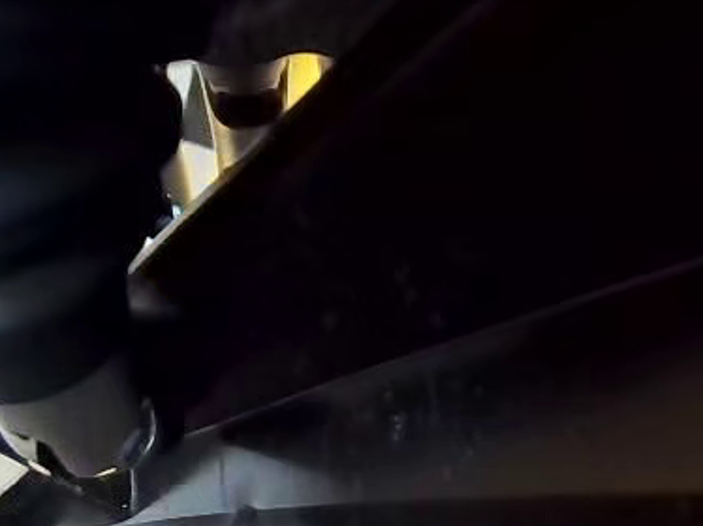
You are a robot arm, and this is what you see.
what is distance of the spot at pixel (429, 295) to the camera
Reply in plain English.
Answer:
7.6 cm.
depth from camera for the spot at pixel (566, 406)
Reply in plain English.
Answer:
It's 6.3 cm away.
Checking: how far is the spot at pixel (376, 453) from my camera right now? Reply in plain English.
Answer:
Its depth is about 7.6 cm.
What's the depth of the spot at pixel (641, 393) in this frame? Reply in plain English.
Answer:
Its depth is about 5.8 cm.
Compared with the spot at pixel (132, 440), is the spot at pixel (497, 463) closer to the camera?
Answer:
Yes.
distance from camera to the spot at pixel (8, 299)? Reply in plain English.
Answer:
Looks like 6.3 cm.
Please compute the straight-line distance between the spot at pixel (641, 393) and the spot at pixel (566, 406). Reply in plain English.
Answer:
0.7 cm or so.
Let me check the distance from the spot at pixel (132, 440) to the spot at pixel (8, 299). Reply in plain English.
Answer:
Around 4.3 cm.
